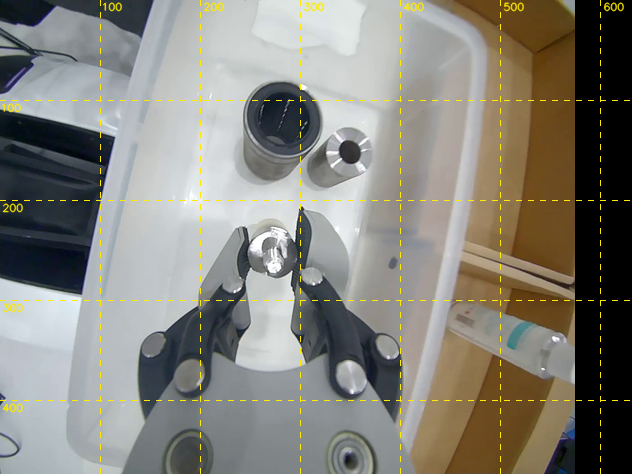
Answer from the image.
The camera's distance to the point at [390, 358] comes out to 2.6 in.
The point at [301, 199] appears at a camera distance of 8.3 in.
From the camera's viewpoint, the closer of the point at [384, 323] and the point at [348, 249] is the point at [384, 323].
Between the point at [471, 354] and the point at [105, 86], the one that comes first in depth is the point at [471, 354].
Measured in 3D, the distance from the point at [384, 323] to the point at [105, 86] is 22.9 in.
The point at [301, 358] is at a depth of 8.4 in.
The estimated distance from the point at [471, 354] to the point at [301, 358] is 8.6 in.
